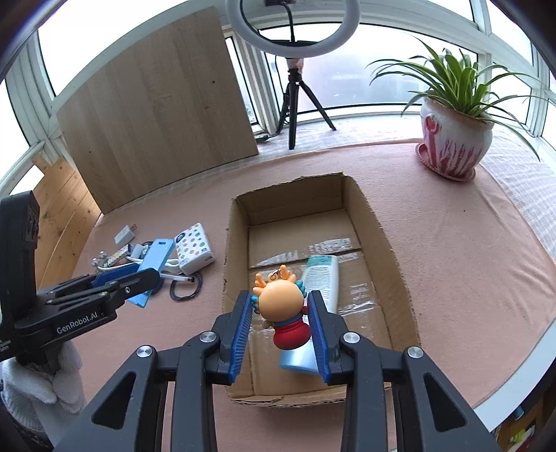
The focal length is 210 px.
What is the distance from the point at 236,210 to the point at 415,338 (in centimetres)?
26.0

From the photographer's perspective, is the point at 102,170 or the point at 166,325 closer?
the point at 166,325

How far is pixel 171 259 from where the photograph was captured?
0.336 metres

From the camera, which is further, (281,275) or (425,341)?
(425,341)

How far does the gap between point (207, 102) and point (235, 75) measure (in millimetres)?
85

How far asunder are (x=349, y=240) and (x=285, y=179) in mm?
188

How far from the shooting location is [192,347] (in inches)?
2.69

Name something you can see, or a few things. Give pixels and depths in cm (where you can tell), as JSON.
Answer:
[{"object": "cardboard box", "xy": [386, 243], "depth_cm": 19.8}, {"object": "potted plant", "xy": [452, 139]}, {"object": "ring light tripod", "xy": [294, 101]}, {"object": "phone stand", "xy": [155, 261], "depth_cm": 16.4}]

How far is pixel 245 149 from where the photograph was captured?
1.555 feet

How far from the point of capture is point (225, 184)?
1.416ft

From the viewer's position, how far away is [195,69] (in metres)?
0.327

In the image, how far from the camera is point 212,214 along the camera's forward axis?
38.1 cm

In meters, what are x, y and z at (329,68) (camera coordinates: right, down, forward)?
(0.148, -0.510, 0.473)

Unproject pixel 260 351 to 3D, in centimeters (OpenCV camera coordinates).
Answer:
(-2.1, 12.2, 21.4)

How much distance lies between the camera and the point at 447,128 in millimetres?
240

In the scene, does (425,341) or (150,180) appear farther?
(150,180)

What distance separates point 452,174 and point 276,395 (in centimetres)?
46.4

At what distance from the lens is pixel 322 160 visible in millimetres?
415
